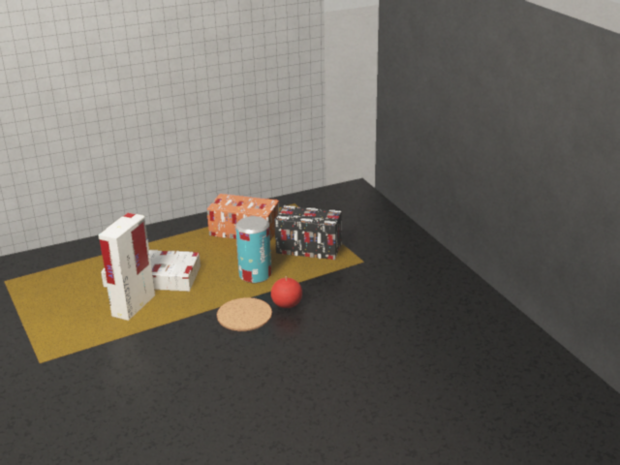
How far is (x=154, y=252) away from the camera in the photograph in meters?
1.725

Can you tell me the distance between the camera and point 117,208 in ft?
6.987

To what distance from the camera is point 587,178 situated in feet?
4.554

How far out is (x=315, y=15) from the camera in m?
2.119

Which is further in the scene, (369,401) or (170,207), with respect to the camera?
(170,207)

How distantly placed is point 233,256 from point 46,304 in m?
0.391

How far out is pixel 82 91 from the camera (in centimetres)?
195.9

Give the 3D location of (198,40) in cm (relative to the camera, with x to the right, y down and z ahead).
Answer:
(-27.1, -46.6, 202.0)

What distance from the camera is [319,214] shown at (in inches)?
69.11

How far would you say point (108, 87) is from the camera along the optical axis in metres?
1.980

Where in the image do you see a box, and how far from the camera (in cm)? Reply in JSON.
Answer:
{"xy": [236, 210], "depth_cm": 180.8}

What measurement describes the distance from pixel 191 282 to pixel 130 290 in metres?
0.147

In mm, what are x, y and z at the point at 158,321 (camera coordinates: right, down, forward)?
(-285, 167, 1570)

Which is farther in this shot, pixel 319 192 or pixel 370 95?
pixel 370 95

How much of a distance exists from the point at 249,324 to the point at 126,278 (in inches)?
9.53

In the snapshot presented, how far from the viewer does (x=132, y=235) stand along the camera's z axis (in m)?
1.533

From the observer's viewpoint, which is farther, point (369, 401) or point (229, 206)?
point (229, 206)

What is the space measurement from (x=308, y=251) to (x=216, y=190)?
1.805ft
